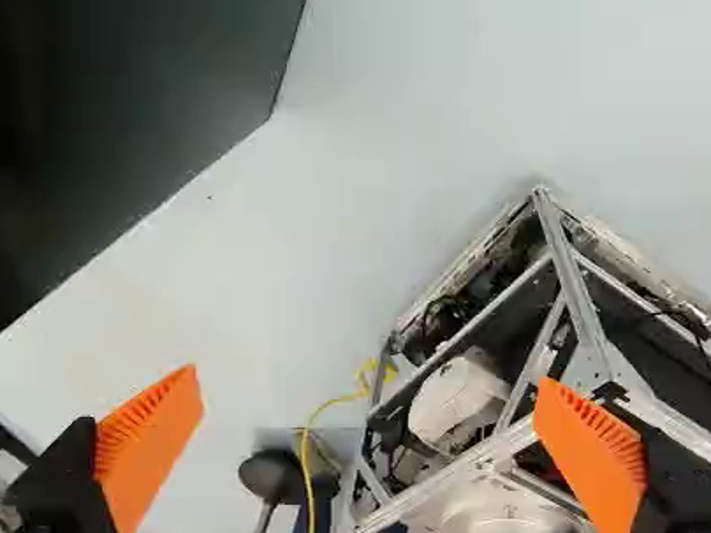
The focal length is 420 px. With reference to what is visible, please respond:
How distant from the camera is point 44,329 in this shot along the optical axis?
140.9cm

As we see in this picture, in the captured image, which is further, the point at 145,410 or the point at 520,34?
the point at 520,34

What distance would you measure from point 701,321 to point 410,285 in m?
0.614

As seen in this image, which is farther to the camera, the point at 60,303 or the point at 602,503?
the point at 60,303

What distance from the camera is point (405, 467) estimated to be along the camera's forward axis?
71.1 centimetres

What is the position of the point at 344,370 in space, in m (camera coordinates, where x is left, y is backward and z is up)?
(0.031, -1.224, -0.308)

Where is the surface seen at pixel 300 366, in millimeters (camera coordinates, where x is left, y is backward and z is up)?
(163, -1254, -303)

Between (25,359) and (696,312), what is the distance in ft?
6.663

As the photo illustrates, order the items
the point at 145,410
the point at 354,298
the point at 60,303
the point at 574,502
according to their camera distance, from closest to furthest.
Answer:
the point at 145,410 < the point at 574,502 < the point at 354,298 < the point at 60,303

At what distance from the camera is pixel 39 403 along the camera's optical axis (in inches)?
66.35

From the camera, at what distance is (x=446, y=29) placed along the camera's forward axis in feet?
2.410

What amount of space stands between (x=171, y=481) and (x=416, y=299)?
151.0 cm

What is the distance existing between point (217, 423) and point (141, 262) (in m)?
0.674

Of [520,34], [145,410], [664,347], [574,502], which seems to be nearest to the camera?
[145,410]

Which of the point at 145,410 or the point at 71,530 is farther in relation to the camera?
the point at 145,410

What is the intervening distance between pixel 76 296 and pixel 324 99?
987mm

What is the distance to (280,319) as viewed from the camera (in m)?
1.167

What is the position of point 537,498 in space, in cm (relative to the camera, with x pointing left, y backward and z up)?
(-21.5, -47.0, -27.5)

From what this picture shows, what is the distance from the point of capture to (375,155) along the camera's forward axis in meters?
0.870

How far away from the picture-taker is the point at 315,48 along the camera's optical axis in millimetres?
792

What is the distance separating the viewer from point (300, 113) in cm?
85.7

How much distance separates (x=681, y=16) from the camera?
0.653m

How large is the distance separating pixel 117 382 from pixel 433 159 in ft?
4.380
